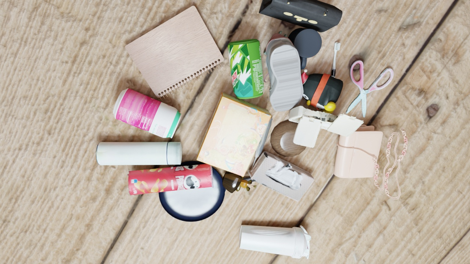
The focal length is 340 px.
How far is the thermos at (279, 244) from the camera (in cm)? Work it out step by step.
Opposite edges: (239, 238), (310, 239)
True size across the line of sight ≈ 22.5 cm
Apparent size = √((310 - 239)² + (239 - 238)²) = 71 px
Distance = focal length · true size / apparent size = 340 · 22.5 / 71 = 107.7 cm
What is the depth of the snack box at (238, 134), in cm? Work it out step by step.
Opposite edges: (248, 103), (223, 170)
True size across the line of sight ≈ 20.1 cm
Apparent size = √((248 - 223)² + (170 - 103)²) = 72 px
Distance = focal length · true size / apparent size = 340 · 20.1 / 72 = 94.9 cm
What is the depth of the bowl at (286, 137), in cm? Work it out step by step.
Opposite edges: (281, 122), (292, 156)
True size across the line of sight ≈ 10.8 cm
Apparent size = √((292 - 281)² + (156 - 122)²) = 36 px
Distance = focal length · true size / apparent size = 340 · 10.8 / 36 = 102.0 cm
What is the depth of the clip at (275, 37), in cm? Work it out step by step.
Opposite edges: (263, 53), (285, 34)
True size across the line of sight ≈ 7.8 cm
Apparent size = √((285 - 263)² + (53 - 34)²) = 29 px
Distance = focal length · true size / apparent size = 340 · 7.8 / 29 = 91.4 cm
